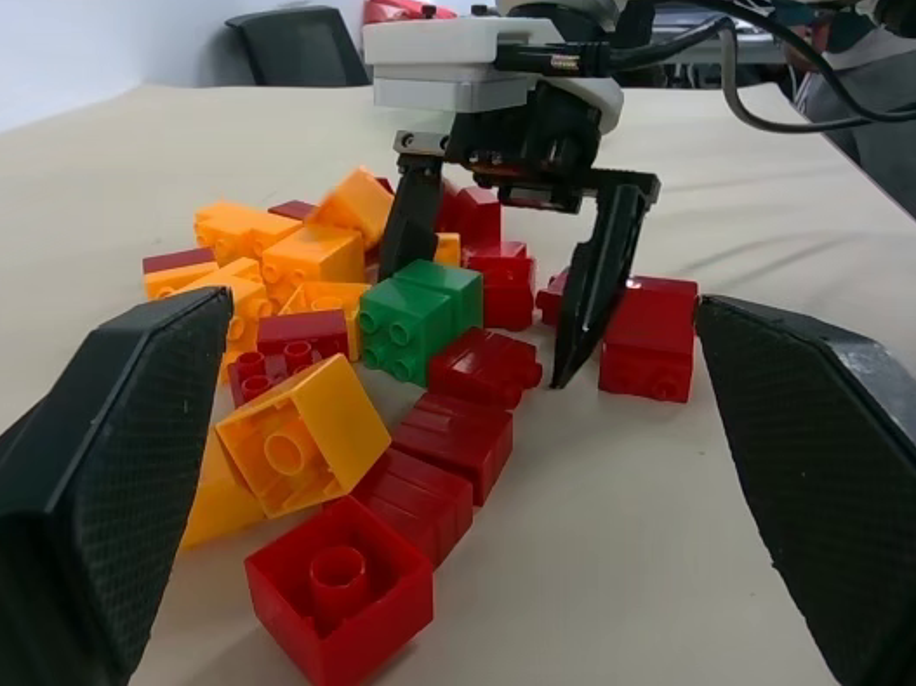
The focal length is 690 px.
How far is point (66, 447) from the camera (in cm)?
6.2
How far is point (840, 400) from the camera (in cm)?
6.9
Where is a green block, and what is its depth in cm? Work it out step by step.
Pixel: (405, 320)
Opposite edges: (359, 317), (447, 345)
Size in pixels = √((447 - 359)² + (345 - 317)²) = 92 px
Physical size ≈ 3.5 cm
Depth = focal length × physical size / size in pixels = 690 × 3.5 / 92 = 26.2 cm
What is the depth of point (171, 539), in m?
0.078
